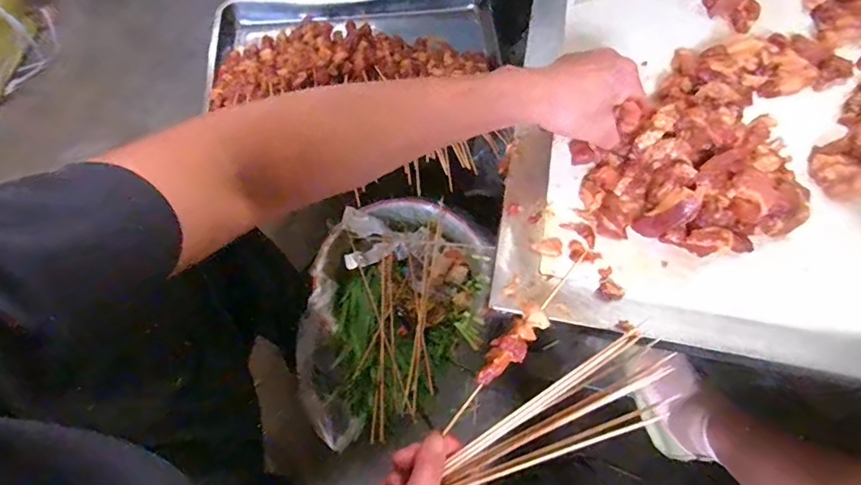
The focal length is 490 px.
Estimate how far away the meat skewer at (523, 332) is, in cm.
39.1
